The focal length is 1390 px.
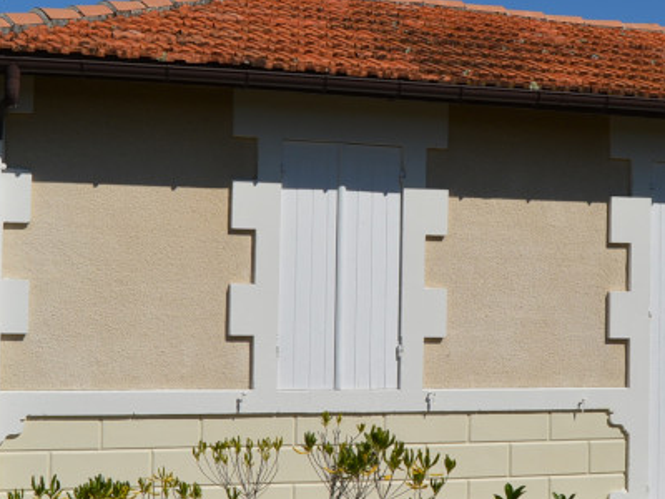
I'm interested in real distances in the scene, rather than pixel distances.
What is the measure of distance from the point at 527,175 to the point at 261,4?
8.84 feet

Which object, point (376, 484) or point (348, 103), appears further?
point (348, 103)

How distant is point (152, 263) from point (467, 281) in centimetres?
223

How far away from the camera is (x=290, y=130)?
9.48 meters

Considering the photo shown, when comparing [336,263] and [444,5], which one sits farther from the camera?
[444,5]

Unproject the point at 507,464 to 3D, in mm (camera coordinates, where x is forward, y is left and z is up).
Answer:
(9910, -1247, -1520)

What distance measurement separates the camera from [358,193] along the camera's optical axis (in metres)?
9.63

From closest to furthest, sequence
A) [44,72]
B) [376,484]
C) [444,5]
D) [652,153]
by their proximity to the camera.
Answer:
[376,484] < [44,72] < [652,153] < [444,5]

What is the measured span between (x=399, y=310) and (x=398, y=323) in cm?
9

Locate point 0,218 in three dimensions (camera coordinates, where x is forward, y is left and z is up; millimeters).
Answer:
(8829, 2042, 199)

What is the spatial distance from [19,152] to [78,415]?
1.69m

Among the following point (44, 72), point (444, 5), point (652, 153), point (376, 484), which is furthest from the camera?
point (444, 5)

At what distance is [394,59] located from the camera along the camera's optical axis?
9.90 m

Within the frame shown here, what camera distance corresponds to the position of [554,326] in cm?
1008

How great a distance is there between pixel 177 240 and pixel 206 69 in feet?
3.84

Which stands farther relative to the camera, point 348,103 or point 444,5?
point 444,5

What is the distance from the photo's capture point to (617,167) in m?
10.2

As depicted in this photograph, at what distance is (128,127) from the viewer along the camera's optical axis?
30.1ft

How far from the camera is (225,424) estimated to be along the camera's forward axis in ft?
30.5

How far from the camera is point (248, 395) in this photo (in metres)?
9.33

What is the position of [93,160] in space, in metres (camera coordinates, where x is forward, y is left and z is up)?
(9.10, 1.53, 0.58)

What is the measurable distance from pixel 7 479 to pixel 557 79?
4.61 metres

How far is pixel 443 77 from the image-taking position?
9499mm
